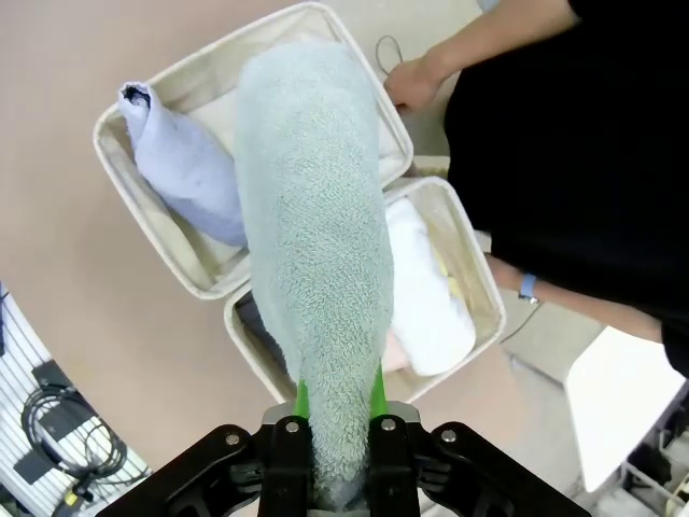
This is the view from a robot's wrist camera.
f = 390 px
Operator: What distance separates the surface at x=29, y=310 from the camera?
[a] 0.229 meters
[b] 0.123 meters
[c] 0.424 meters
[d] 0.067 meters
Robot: c
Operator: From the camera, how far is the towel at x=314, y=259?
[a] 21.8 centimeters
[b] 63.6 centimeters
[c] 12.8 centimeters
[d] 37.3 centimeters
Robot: c
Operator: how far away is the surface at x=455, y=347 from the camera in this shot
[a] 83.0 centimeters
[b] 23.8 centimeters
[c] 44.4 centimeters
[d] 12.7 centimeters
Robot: c
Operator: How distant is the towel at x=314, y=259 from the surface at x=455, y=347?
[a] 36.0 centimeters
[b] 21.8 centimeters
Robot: a
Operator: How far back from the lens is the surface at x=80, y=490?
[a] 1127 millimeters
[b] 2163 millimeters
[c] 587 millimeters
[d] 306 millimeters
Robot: c
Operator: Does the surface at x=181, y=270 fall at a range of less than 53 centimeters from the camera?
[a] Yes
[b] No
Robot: a
